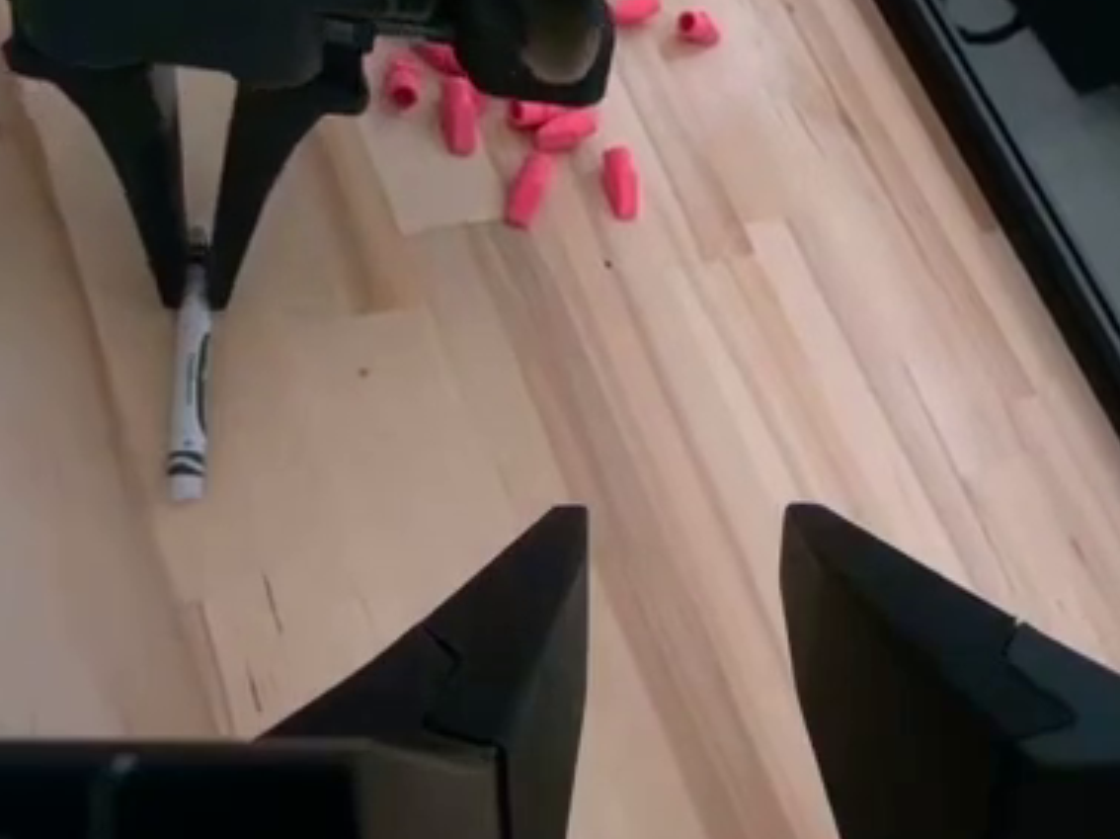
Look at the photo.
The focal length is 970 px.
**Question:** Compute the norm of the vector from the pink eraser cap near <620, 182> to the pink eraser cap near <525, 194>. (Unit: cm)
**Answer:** Roughly 4.0 centimeters in a straight line.

